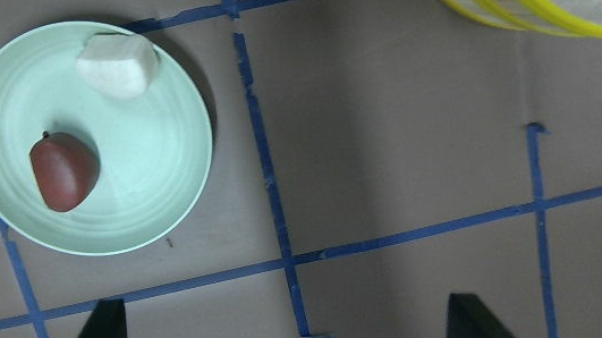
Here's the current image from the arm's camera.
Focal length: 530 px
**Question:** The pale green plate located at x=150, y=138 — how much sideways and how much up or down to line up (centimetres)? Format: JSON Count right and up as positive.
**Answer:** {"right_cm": -9.4, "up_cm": 1.1}

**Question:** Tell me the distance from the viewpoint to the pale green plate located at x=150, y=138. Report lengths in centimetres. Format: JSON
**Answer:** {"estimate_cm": 45.1}

